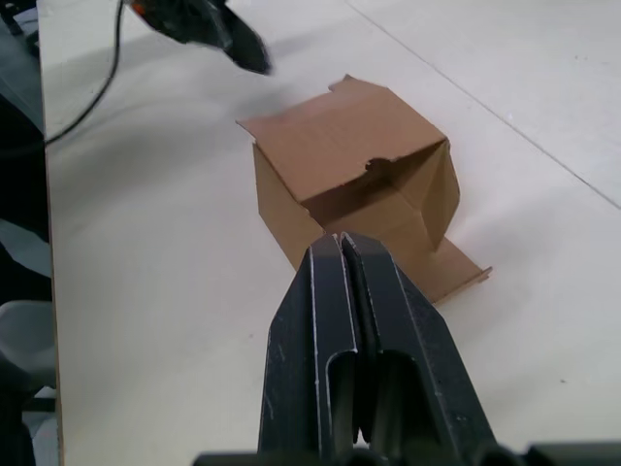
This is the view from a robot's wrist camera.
what is distance of the point at x=424, y=56 to the camera
A: 8.4 inches
B: 16.5 inches
B
what is distance of the point at x=45, y=126 to the camera
A: 68.9 inches
B: 15.1 inches
C: 32.2 inches
D: 147.5 inches
B
what is distance of the point at x=285, y=323 to the camera
A: 4.1 inches
B: 2.6 inches
C: 1.0 inches
D: 1.6 inches
B
what is distance of the point at x=406, y=190 to the camera
A: 6.4 inches
B: 11.0 inches
B
